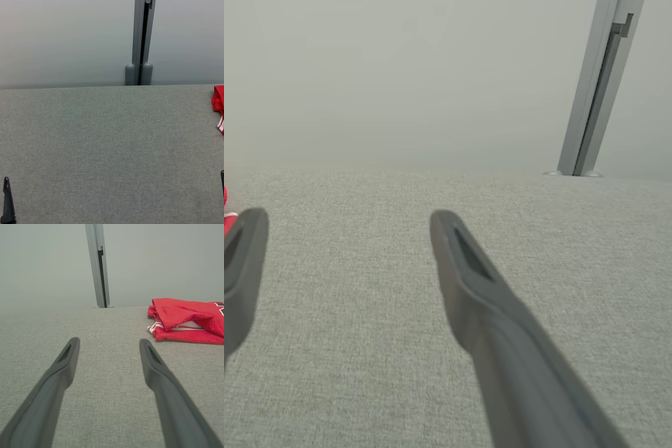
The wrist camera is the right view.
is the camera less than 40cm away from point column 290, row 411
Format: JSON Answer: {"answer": true}
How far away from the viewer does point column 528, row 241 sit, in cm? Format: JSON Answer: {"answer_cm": 35.2}
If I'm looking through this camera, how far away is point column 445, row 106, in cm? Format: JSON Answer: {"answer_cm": 72.9}
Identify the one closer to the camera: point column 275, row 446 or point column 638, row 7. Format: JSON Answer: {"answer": "point column 275, row 446"}
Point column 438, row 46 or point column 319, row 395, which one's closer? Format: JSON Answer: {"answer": "point column 319, row 395"}
